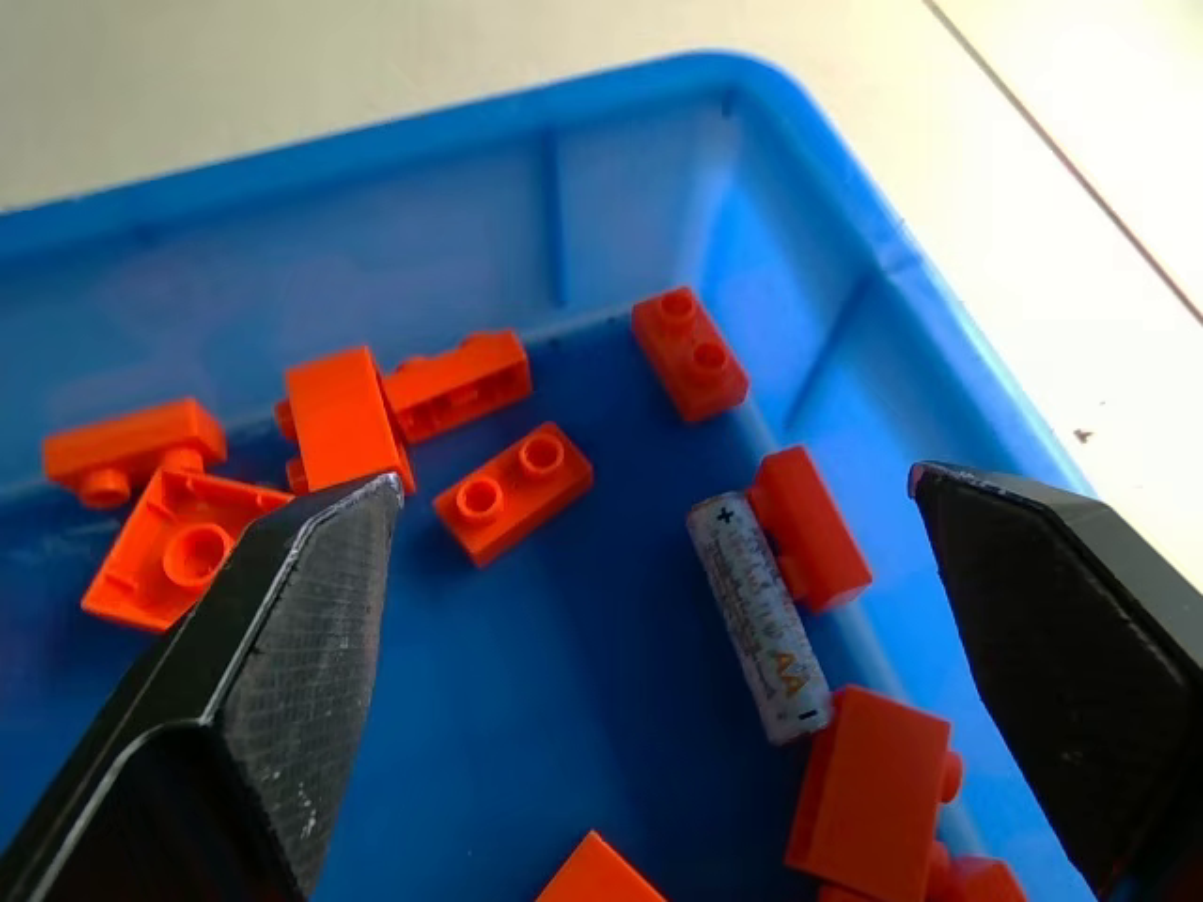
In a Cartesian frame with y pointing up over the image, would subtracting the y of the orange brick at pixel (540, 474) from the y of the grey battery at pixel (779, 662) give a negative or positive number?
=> Negative.
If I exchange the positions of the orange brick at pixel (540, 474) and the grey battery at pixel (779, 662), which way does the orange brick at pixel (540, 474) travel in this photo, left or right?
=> Right.
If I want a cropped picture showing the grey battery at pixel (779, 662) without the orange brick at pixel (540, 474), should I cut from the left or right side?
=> Left.
